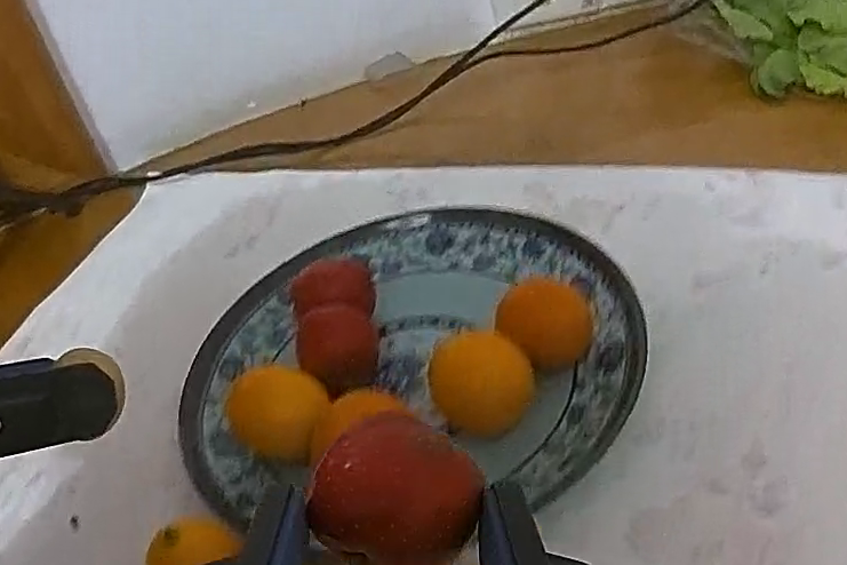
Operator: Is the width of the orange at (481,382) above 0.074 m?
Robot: Nope
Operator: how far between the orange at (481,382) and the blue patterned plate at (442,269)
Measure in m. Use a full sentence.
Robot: Measured in 3D, the distance from the orange at (481,382) to the blue patterned plate at (442,269) is 0.095 m.
